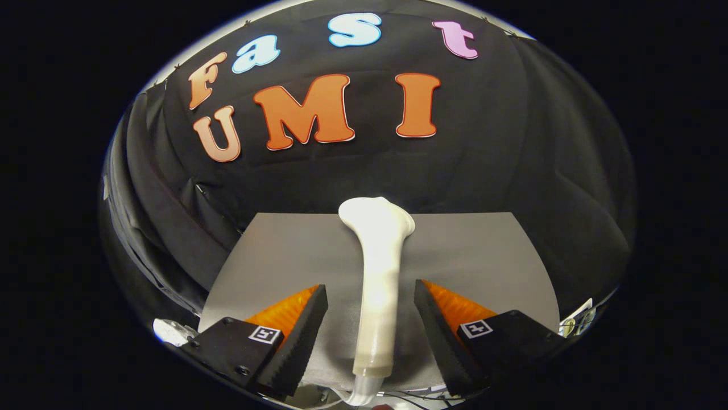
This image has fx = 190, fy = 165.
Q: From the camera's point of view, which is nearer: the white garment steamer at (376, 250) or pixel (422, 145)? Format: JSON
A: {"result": "white garment steamer at (376, 250)"}
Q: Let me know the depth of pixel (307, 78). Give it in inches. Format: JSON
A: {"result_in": 19.5}
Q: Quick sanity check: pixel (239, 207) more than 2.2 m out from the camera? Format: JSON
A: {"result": false}
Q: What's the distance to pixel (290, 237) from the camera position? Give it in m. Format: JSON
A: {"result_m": 0.291}
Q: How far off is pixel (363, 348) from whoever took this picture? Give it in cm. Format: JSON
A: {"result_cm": 11.8}
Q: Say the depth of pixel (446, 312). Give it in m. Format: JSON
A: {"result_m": 0.094}
